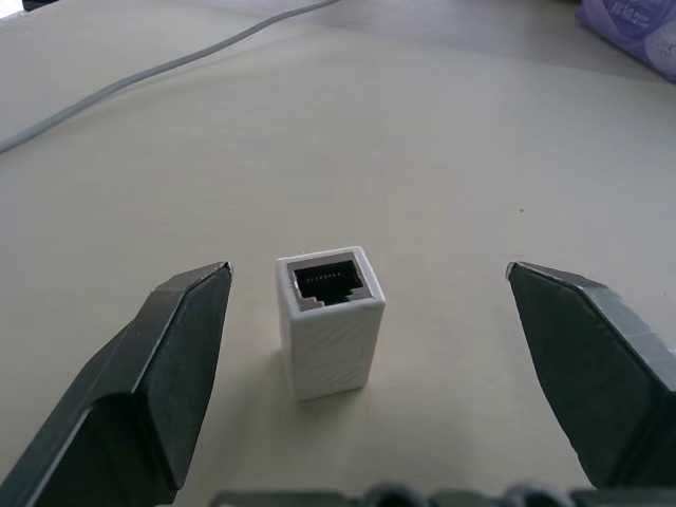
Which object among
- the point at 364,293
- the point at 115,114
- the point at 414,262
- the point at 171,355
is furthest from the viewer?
the point at 115,114

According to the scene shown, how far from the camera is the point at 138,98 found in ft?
0.664

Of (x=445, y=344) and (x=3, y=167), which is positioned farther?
(x=3, y=167)

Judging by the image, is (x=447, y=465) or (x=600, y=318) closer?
(x=600, y=318)

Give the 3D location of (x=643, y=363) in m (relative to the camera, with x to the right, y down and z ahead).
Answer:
(0.046, 0.016, 0.062)

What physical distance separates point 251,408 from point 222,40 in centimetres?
23.2

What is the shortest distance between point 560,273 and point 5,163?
0.658ft

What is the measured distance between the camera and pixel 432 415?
0.346 feet

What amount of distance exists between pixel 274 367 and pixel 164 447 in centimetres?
5.1

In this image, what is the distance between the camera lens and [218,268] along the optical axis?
9.5 centimetres

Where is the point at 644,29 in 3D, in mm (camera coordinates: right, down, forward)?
(192, -141, 257)

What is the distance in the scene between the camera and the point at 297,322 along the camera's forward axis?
0.086m

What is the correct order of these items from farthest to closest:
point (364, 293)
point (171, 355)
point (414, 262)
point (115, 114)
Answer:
point (115, 114) > point (414, 262) > point (364, 293) > point (171, 355)

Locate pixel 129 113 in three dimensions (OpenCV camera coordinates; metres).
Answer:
(-0.098, -0.066, 0.193)

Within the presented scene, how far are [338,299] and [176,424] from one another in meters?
0.046

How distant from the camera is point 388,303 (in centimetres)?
12.7

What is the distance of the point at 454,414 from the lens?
10.5 cm

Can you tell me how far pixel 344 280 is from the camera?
99mm

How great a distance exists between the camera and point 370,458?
0.098 m

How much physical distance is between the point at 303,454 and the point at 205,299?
4.5 cm

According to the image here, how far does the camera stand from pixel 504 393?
10.8 centimetres

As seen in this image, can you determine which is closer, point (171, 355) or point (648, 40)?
point (171, 355)
